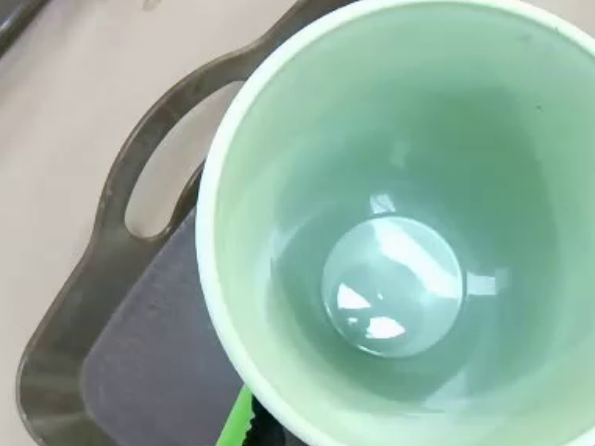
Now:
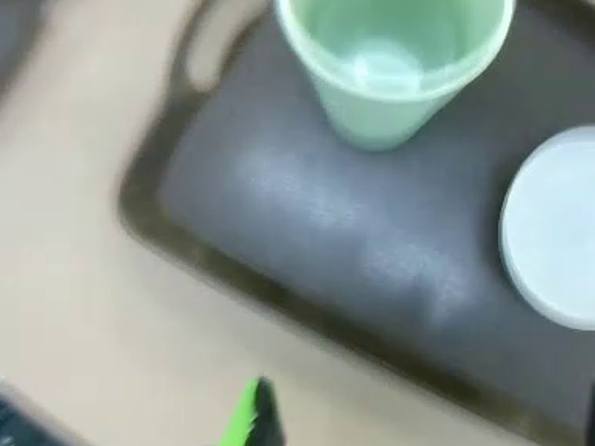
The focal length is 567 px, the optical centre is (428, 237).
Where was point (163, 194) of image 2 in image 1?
[82, 380]
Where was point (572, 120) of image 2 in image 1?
out of view
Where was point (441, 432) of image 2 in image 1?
out of view
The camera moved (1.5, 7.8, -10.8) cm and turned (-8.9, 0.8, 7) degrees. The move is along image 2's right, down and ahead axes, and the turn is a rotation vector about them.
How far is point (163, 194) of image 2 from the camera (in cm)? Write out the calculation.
Match in image 1: (82, 380)
Lens distortion: too large to triangulate
Estimated depth ≈ 33.8 cm
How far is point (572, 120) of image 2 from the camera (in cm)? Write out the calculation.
Match in image 1: out of view, so can't triangulate
Estimated depth ≈ 37.5 cm
